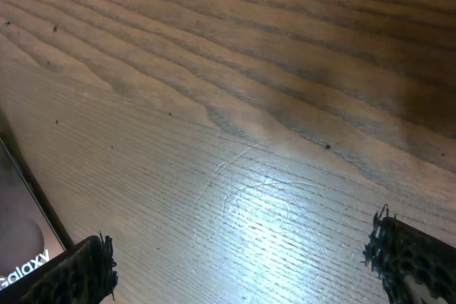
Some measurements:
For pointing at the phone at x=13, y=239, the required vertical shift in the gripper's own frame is down.
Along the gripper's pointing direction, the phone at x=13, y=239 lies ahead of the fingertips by 12 cm.
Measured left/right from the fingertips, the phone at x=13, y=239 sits 21 cm left.
